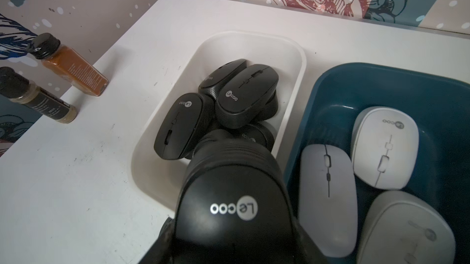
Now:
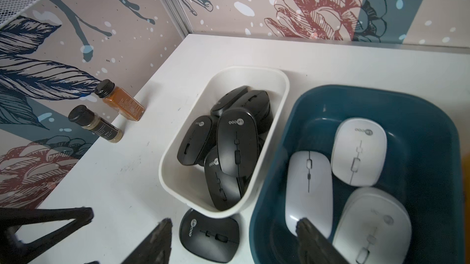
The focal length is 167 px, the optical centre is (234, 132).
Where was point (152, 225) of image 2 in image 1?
[119, 236]
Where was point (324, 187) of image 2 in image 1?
[347, 191]
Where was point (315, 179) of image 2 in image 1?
[336, 180]
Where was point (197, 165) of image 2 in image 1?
[183, 159]
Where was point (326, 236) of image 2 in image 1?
[348, 252]
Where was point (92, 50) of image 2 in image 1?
out of view
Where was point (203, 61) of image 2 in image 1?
[187, 26]
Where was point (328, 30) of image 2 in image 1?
[338, 2]
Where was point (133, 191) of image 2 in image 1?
[92, 189]
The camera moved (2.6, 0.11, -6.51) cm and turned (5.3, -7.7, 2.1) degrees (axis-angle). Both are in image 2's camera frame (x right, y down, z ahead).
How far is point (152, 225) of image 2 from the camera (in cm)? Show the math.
In image 1: (119, 236)
Lens distortion: small, but non-square pixels can throw off triangulation
Depth ≈ 29.6 cm
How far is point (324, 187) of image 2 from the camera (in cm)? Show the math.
In image 1: (347, 191)
Lens distortion: small
With the camera's turn undone = (347, 191) rotated by (-5.3, 7.7, -2.1) degrees = (392, 212)
Parallax in x = 392 - 324 = 68 px
Pixels from centre = 392 - 234 = 158 px
Depth = (focal length · move right - pixels from centre · move ahead) / parallax = (167 · 2.6 - 158 · (-6.51)) / 68 = (434.2 - (-1028.58)) / 68 = 1462.78 / 68 = 21.5 cm
